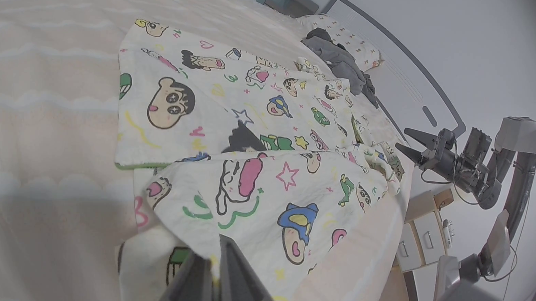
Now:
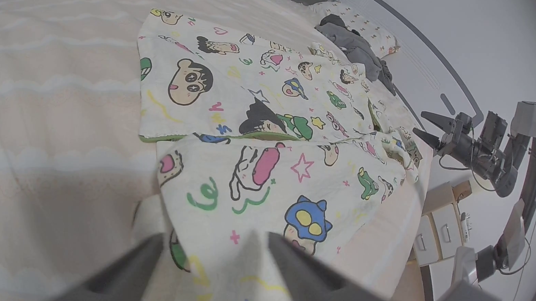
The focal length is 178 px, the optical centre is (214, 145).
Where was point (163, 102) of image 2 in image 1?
[142, 125]
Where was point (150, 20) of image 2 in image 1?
[133, 31]
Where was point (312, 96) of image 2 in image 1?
[296, 113]
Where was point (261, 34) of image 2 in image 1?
[248, 48]
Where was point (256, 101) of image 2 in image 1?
[239, 125]
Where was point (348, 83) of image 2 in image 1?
[332, 99]
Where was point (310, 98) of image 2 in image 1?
[295, 116]
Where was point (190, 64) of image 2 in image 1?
[172, 83]
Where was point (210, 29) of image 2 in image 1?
[196, 42]
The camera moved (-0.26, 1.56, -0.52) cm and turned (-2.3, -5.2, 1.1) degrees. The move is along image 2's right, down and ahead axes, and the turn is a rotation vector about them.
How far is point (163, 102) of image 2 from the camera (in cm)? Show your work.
Match in image 1: (142, 125)
Lens distortion: small
Without the rotation = (142, 125) rotated by (2.3, 5.2, -1.1) degrees = (159, 120)
Disparity in y = 120 - 102 = 18 px
Pixels from centre = 120 - 145 = -25 px
Depth = (focal length * move down - pixels from centre * move ahead) / disparity = (178 * 1.56 - (-25) * (-0.52)) / 18 = (277.68 - 13) / 18 = 264.68 / 18 = 14.7 cm
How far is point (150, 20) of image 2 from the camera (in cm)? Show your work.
Match in image 1: (133, 31)
Lens distortion: too large to triangulate
Depth: about 20.1 cm
